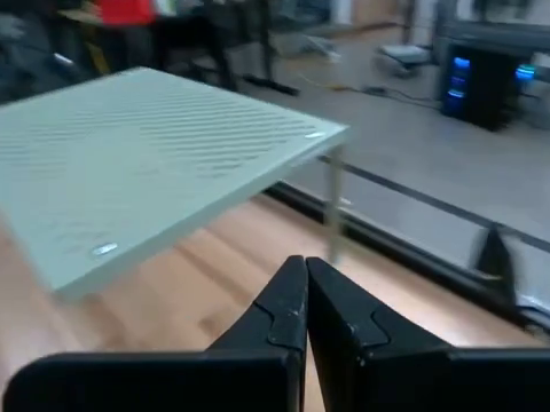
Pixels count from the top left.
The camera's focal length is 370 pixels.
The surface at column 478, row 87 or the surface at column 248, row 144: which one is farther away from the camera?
surface at column 478, row 87

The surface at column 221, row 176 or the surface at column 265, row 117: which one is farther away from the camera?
surface at column 265, row 117

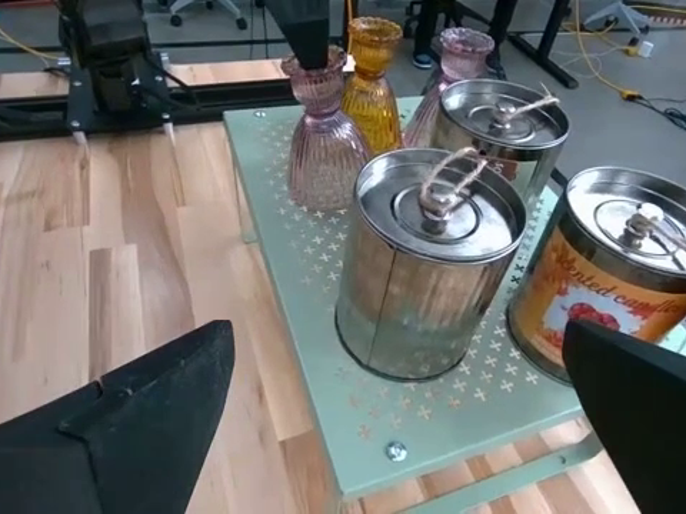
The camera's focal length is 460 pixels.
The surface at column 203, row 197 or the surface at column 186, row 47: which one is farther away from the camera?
surface at column 186, row 47

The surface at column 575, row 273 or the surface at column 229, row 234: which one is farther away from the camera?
surface at column 229, row 234

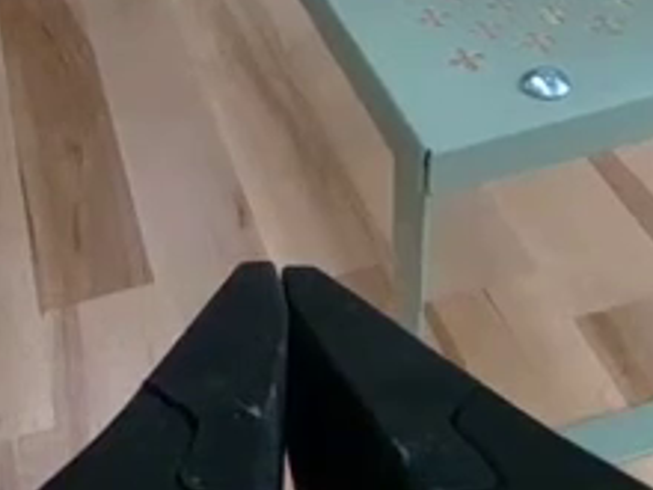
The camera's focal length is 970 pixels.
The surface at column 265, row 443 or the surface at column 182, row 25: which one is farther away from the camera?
surface at column 182, row 25

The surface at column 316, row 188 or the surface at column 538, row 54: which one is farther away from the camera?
surface at column 316, row 188

